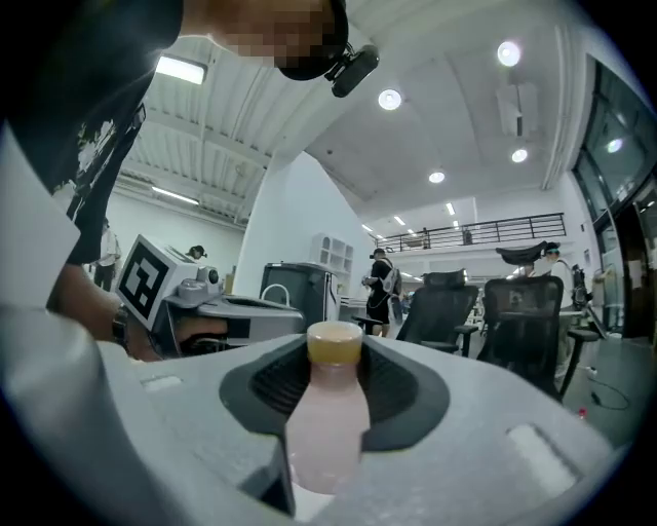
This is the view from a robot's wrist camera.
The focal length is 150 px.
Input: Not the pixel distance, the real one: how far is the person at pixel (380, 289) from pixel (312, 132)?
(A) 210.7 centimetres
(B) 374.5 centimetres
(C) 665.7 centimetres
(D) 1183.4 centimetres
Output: (A) 210.7 centimetres
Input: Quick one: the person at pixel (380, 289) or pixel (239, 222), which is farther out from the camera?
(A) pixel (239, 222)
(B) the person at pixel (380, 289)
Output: (A) pixel (239, 222)
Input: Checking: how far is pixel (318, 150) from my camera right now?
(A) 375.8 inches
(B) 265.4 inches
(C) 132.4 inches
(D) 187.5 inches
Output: (D) 187.5 inches
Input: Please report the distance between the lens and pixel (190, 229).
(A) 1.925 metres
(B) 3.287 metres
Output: (B) 3.287 metres
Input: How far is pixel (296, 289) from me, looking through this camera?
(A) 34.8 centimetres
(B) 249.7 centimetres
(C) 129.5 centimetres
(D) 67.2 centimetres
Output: (C) 129.5 centimetres
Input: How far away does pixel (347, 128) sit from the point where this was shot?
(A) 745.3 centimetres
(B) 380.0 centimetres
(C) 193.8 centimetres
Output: (B) 380.0 centimetres
